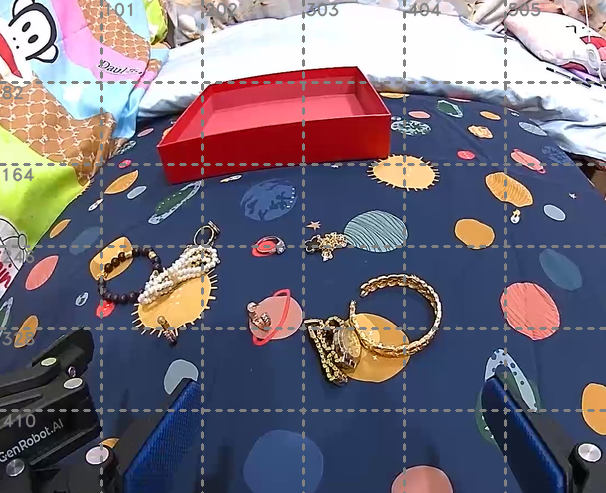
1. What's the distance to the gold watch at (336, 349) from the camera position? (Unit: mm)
180
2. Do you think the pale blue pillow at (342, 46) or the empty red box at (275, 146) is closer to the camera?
empty red box
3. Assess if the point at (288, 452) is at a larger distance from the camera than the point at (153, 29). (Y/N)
N
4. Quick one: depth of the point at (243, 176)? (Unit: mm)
344
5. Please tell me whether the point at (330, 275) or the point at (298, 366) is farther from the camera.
point at (330, 275)
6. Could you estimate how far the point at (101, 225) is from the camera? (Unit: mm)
328
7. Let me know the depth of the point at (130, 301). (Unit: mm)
241
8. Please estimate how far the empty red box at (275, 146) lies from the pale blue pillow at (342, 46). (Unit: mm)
520
